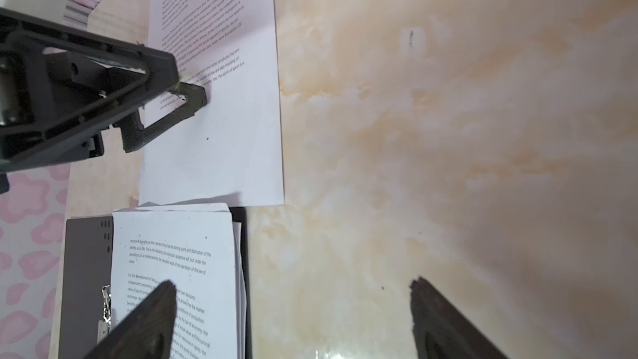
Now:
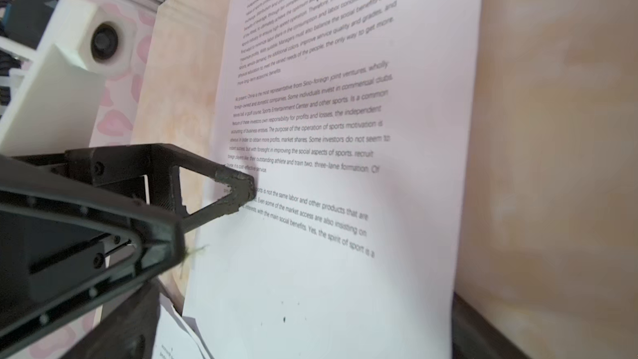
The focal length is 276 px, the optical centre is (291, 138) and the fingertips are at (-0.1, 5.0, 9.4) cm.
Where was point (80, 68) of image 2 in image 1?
out of view
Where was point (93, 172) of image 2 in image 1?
[71, 70]
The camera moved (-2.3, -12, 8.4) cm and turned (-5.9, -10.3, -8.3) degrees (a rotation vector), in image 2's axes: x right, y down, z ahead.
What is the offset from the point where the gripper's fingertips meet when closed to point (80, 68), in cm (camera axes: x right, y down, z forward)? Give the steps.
In image 1: out of view, so can't triangulate
Depth ~ 14.6 cm
Right of the camera ~ -11.2 cm
Down from the camera ~ -3.5 cm
Offset = (right, down, depth) - fingertips = (-11.2, -3.5, 14.6) - (-0.1, 5.0, 9.4) = (-11.1, -8.5, 5.2) cm
Between the fingers? no
